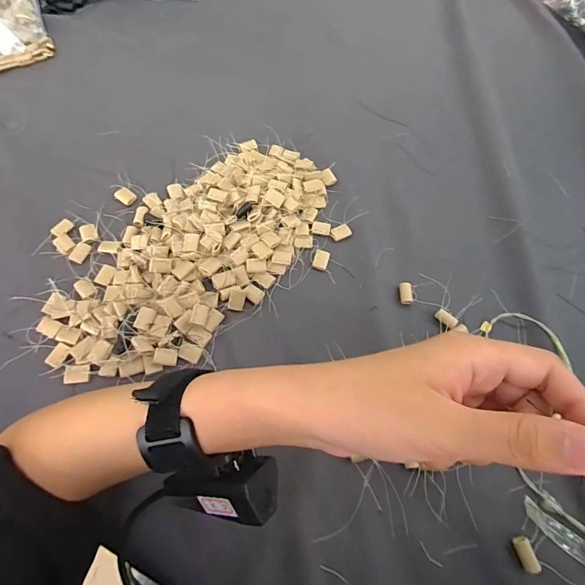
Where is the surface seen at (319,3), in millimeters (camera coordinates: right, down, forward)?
(44, -467, 564)

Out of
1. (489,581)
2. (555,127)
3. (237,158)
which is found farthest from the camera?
(555,127)

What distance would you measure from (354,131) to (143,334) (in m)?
0.349

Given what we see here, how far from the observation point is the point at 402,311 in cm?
38.0

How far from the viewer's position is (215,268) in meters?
0.375

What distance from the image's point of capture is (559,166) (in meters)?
0.450

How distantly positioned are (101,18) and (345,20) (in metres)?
0.373

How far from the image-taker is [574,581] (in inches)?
12.09

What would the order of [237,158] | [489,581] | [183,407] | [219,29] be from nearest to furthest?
[183,407], [489,581], [237,158], [219,29]

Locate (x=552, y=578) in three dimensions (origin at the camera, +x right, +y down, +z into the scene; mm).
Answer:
(195, 212, 306)

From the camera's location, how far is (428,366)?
167 millimetres

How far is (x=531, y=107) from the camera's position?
0.480m

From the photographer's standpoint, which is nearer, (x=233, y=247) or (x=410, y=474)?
(x=410, y=474)

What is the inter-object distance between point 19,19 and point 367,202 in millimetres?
553

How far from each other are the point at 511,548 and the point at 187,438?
271 mm

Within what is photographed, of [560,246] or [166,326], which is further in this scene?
[560,246]

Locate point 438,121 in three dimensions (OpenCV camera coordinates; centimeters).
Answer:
(19.1, -22.6, 47.1)

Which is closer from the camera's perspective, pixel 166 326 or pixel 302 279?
pixel 166 326

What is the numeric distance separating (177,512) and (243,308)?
16.8 centimetres

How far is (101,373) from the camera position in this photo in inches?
13.69

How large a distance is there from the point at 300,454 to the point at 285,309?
0.412 feet

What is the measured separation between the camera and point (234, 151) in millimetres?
432

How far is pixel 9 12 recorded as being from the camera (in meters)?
0.507
